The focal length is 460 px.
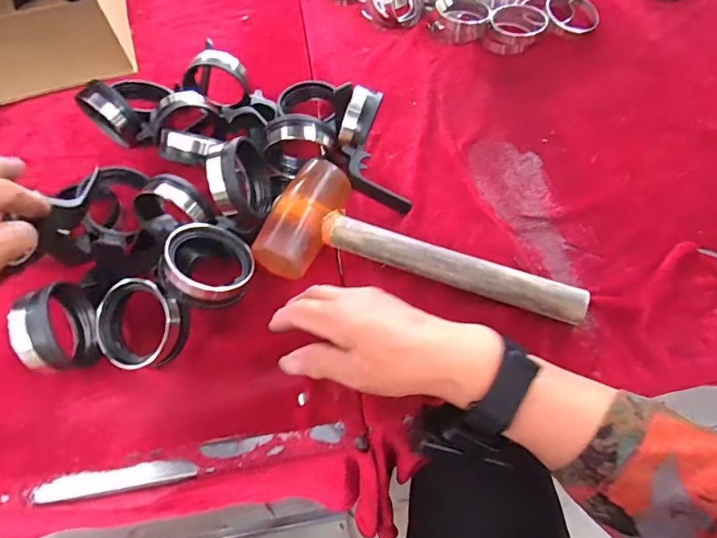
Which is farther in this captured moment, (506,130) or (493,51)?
(493,51)

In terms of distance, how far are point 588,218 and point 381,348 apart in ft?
0.85

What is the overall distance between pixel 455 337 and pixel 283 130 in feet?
0.88

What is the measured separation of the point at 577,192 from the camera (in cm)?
43.9

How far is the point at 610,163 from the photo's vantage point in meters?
0.44

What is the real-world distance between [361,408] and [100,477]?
0.663 ft

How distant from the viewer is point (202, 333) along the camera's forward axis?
403 mm

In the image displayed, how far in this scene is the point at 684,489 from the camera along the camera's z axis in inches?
9.76

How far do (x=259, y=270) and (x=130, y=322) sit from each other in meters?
0.12

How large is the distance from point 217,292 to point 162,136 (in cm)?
18.8

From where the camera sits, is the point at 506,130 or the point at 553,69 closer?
the point at 506,130

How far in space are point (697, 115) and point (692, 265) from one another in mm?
170

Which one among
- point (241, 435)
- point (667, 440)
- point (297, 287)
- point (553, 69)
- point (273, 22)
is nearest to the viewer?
point (667, 440)

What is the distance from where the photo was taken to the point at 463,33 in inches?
23.17

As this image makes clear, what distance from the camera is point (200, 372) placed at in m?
0.39

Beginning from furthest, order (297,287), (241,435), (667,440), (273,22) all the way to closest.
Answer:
(273,22), (297,287), (241,435), (667,440)

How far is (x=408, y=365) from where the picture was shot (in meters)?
0.29

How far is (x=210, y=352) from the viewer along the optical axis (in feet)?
1.30

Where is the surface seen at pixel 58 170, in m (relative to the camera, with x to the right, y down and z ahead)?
(-0.333, -0.109, 0.523)

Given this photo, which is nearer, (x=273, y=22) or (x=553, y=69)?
(x=553, y=69)

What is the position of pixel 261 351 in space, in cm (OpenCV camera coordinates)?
(-8.3, 7.2, 39.6)

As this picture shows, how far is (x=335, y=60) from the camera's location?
0.59 meters

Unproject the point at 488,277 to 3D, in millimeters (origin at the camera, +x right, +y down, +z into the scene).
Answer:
(107, 7, 371)
